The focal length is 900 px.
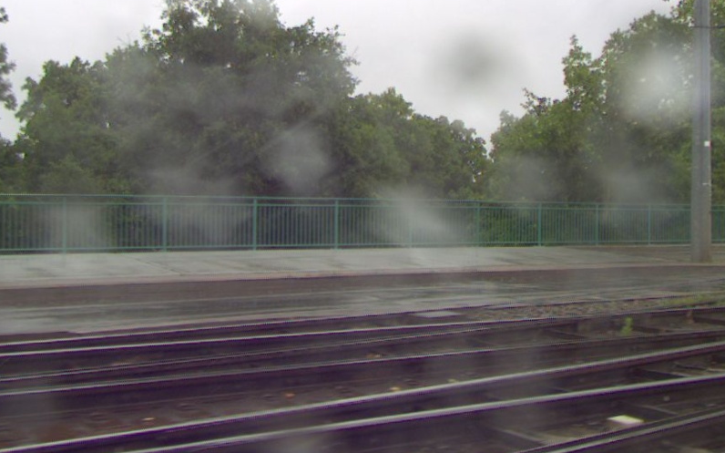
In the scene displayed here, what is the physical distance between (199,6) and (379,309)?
39712 millimetres

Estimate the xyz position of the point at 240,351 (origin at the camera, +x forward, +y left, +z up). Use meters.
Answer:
(7.45, 1.03, -1.00)

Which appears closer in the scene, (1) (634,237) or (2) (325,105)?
(1) (634,237)

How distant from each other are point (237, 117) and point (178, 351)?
42.0 metres

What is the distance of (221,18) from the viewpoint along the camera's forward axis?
1819 inches

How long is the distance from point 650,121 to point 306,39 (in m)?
24.7

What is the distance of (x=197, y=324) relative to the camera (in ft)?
28.9

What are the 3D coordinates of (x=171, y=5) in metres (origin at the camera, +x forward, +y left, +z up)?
(47.80, 10.46, 11.58)

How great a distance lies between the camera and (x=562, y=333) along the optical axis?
10.1 metres

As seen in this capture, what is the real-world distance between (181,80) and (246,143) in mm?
5303

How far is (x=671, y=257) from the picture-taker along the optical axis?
20.9 m

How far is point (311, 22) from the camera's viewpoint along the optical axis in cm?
5223

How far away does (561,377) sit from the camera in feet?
24.2

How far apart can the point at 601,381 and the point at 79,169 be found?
35.0m

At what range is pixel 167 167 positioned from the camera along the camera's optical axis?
48600 millimetres

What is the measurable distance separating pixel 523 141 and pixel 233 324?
2069 cm

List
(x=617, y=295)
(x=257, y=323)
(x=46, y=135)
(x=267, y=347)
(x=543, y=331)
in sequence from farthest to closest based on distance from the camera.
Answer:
(x=46, y=135)
(x=617, y=295)
(x=543, y=331)
(x=257, y=323)
(x=267, y=347)

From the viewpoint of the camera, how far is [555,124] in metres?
28.5

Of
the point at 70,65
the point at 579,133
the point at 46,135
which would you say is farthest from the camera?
the point at 70,65

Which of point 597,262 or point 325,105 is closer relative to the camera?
point 597,262

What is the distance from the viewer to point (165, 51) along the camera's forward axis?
53.1m

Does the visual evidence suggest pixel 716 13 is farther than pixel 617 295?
Yes

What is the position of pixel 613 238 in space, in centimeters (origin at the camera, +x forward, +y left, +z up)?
(2954, -791, -35)
